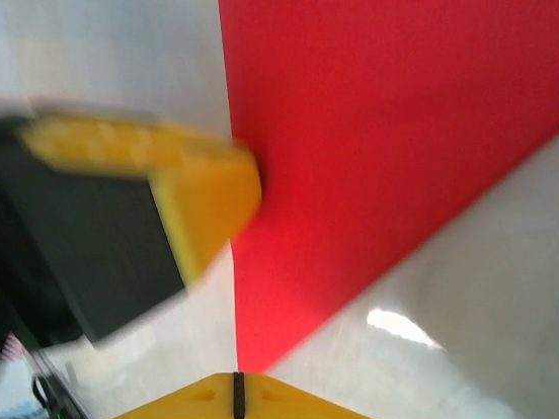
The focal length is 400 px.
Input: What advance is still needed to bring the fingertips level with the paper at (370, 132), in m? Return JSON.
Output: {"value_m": 0.028}
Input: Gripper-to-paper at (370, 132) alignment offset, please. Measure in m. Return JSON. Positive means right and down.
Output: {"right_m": 0.031, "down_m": -0.055}
